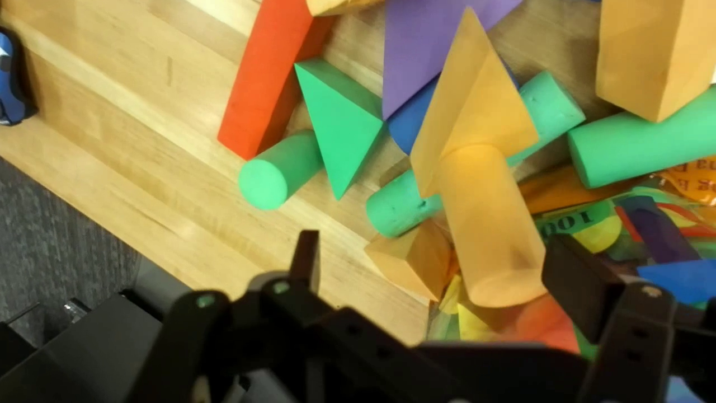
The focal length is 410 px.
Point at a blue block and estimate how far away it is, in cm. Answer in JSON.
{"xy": [687, 277], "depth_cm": 15.6}
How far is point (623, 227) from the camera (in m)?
0.194
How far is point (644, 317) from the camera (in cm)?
9.5
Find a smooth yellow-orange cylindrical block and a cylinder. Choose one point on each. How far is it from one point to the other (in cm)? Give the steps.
Smooth yellow-orange cylindrical block: pixel (495, 237), depth ≈ 18.4 cm
Cylinder: pixel (282, 168), depth ≈ 27.7 cm
Offset across the image ≈ 12.0 cm
Depth offset = 27.7 − 18.4 = 9.3 cm
Total distance = √(offset across the image² + depth offset²) = √(12.0² + 9.3²) = 15.2 cm
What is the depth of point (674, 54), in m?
0.178
